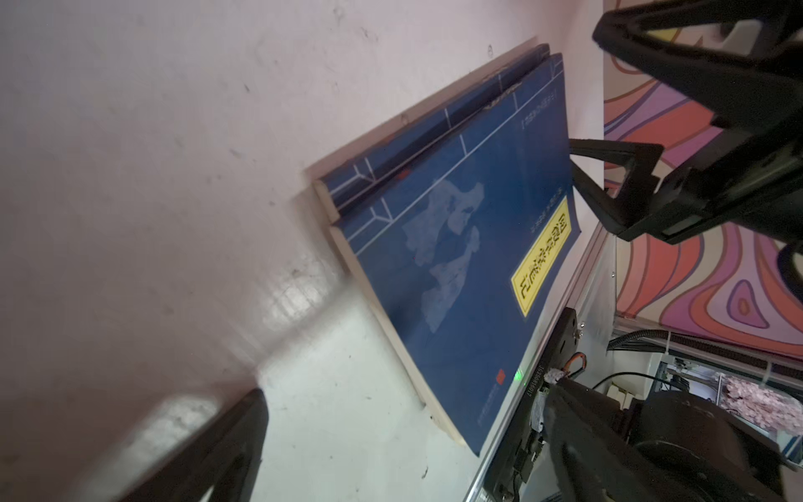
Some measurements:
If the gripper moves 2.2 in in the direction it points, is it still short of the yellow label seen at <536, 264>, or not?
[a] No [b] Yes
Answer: b
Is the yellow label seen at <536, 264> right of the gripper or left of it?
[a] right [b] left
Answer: a
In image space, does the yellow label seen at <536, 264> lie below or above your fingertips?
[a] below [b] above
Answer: b
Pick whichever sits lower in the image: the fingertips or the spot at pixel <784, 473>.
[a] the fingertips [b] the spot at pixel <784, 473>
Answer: b
